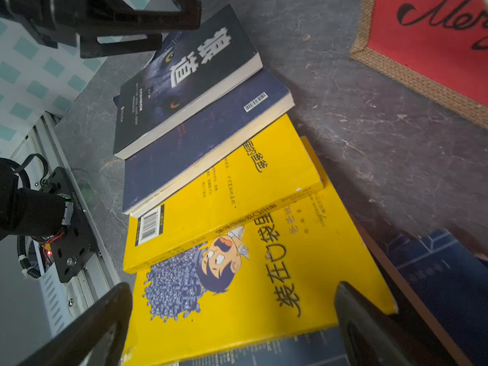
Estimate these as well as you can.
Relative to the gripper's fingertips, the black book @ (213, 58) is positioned 2.8 cm left, 9.8 cm up and 22.8 cm forward.
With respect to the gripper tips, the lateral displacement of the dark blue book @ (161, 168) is 8.4 cm left.
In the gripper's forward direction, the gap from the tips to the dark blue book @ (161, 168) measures 15.2 cm.
